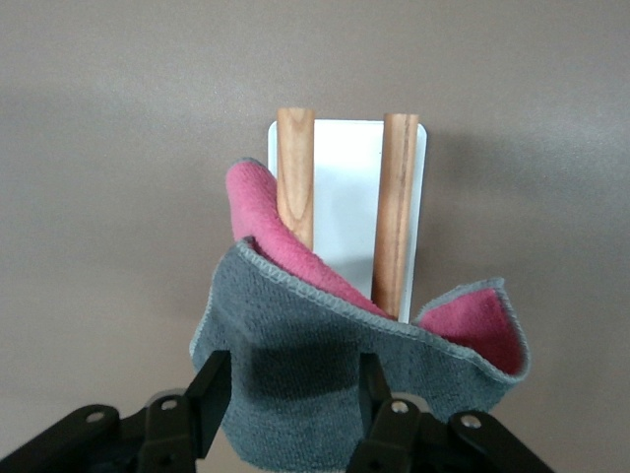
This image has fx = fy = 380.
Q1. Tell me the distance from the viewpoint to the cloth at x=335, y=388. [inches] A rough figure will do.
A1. It's about 6 in away.

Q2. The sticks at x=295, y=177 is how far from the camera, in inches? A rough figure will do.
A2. Roughly 6 in.

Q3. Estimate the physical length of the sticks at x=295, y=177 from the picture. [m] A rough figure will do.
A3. Roughly 0.05 m.

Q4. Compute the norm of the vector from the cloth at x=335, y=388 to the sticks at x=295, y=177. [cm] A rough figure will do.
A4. Around 9 cm, point to point.

